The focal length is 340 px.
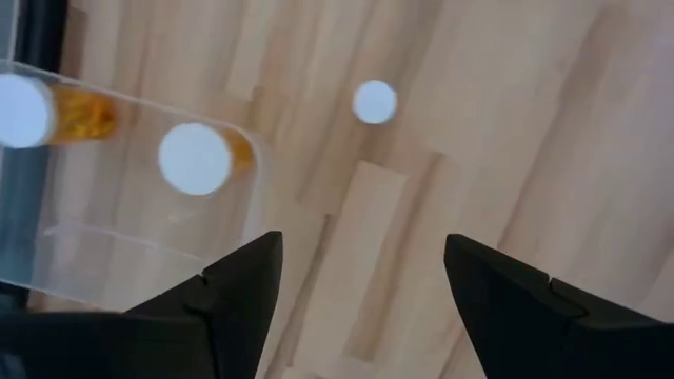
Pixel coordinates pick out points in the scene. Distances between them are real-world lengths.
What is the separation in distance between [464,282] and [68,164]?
32.6cm

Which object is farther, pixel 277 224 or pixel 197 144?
pixel 277 224

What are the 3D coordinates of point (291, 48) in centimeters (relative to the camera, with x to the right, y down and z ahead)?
(-3.5, -10.4, 24.5)

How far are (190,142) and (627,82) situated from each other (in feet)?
1.029

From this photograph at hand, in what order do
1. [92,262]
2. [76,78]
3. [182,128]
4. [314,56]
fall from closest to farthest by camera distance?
[182,128] < [314,56] < [76,78] < [92,262]

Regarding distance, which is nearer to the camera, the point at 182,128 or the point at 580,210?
the point at 182,128

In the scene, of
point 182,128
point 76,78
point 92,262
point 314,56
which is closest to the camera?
point 182,128

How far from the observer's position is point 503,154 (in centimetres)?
26.2

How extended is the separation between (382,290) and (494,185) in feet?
0.404

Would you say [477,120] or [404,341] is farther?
[404,341]

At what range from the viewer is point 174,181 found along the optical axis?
0.695 feet

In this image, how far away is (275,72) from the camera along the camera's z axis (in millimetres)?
249

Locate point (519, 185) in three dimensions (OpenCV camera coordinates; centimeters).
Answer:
(14.2, -0.6, 26.8)

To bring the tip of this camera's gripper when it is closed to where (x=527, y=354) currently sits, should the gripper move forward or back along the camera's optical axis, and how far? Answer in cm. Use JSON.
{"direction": "back", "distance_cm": 4.0}

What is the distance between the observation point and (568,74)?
0.822 ft

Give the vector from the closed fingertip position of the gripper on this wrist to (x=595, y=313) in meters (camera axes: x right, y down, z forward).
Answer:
(0.036, 0.002, -0.049)

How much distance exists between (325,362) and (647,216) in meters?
0.293

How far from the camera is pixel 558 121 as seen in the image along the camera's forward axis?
25.8 centimetres

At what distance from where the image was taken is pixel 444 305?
0.947 feet

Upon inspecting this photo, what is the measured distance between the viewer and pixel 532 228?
275 mm

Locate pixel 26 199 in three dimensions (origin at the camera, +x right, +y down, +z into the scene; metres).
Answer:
(-0.259, 0.005, 0.280)

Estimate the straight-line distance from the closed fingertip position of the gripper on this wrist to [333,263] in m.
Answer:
0.175

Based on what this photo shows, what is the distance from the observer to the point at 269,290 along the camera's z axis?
0.091 meters

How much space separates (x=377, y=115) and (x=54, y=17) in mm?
254

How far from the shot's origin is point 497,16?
243mm

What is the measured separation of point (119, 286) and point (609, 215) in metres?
0.424

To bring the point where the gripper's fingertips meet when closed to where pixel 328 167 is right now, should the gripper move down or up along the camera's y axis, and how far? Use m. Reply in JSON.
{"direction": "up", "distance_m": 0.038}
